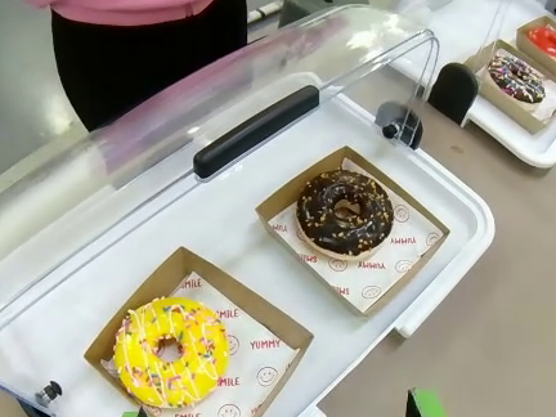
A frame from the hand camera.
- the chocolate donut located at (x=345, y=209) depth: 43.7 centimeters.
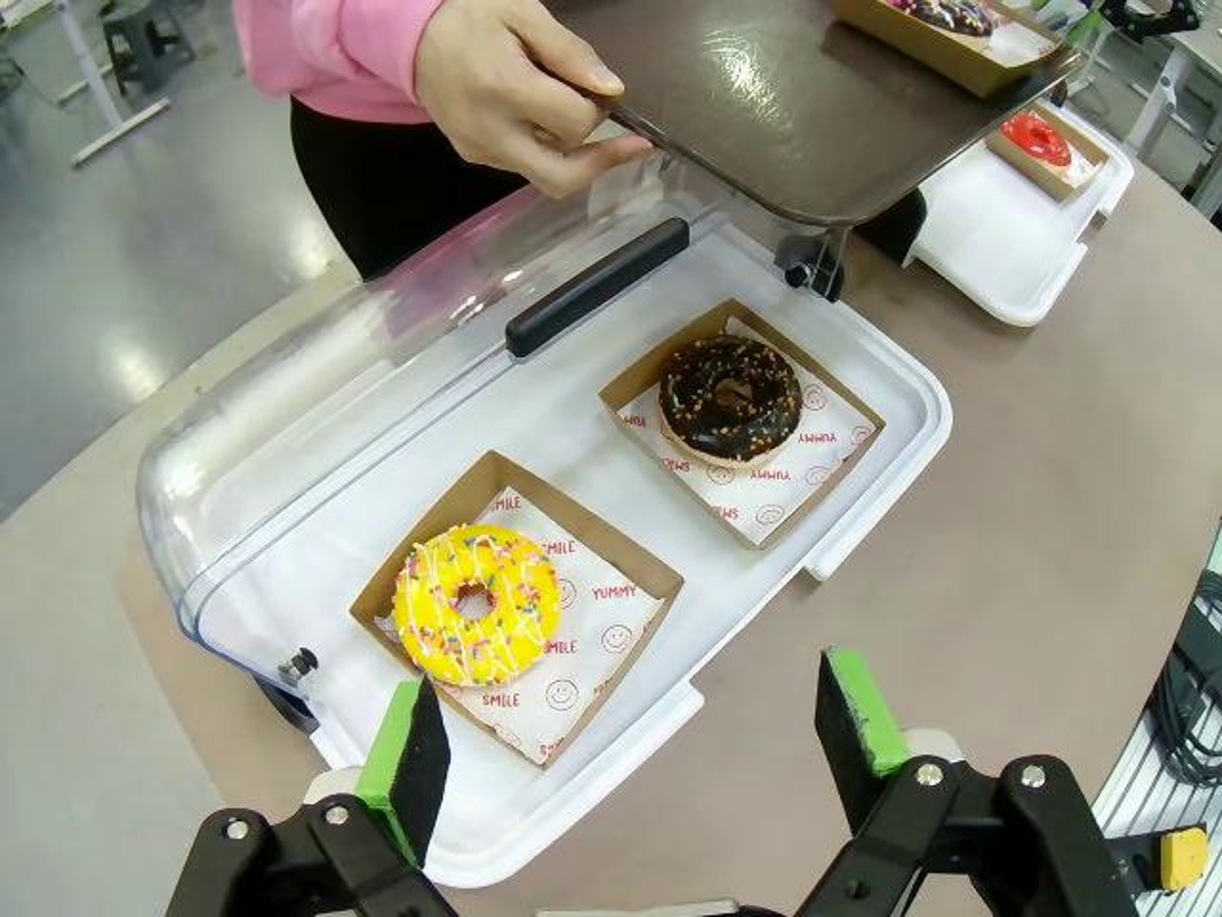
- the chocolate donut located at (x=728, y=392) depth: 43.6 centimeters.
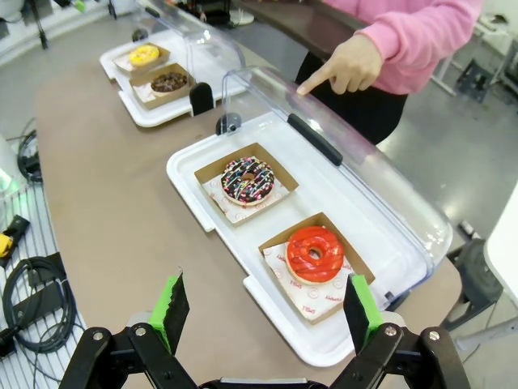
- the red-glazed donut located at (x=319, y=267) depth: 42.4 centimeters.
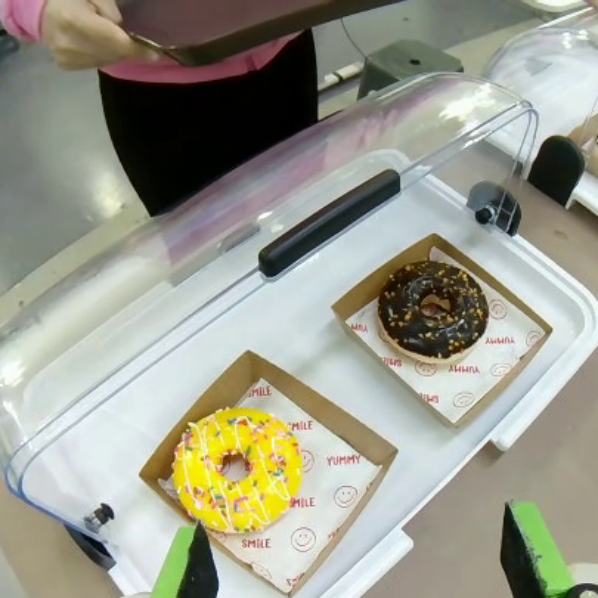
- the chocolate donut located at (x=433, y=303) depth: 44.0 centimeters.
